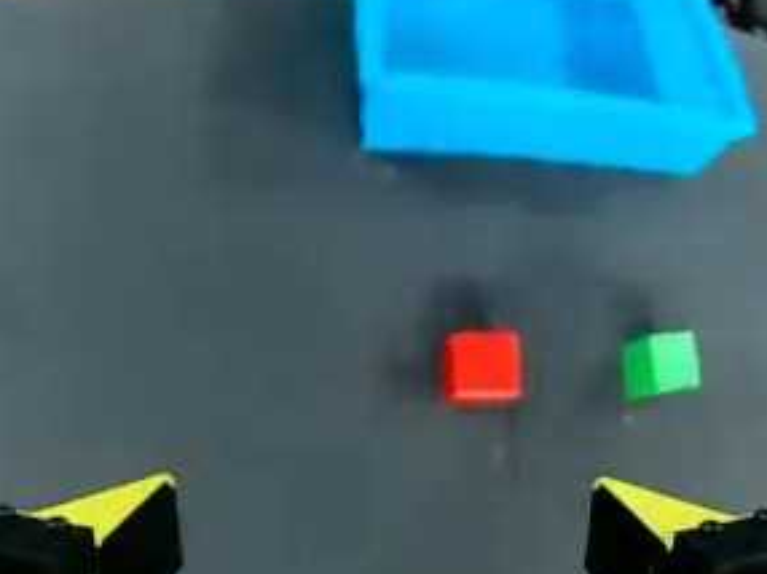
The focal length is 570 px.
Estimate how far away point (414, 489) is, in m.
0.259
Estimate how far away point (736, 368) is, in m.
0.300
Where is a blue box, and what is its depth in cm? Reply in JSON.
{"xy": [545, 65], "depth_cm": 34.5}
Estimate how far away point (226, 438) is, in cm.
25.5
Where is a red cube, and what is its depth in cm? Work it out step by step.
Location: (481, 366)
Opposite edges: (443, 367), (524, 367)
Apparent span = 524 − 443 = 81 px
Actual span ≈ 3.8 cm
Depth = focal length × actual span ÷ apparent span = 570 × 3.8 ÷ 81 = 26.7 cm
